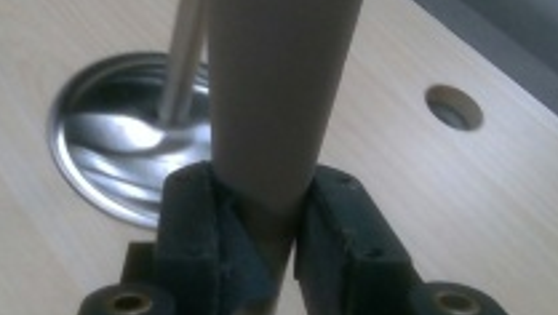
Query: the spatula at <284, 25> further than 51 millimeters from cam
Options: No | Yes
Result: Yes
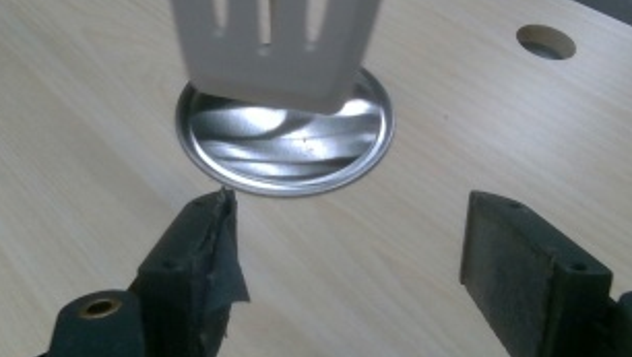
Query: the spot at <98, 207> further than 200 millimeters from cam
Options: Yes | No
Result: Yes
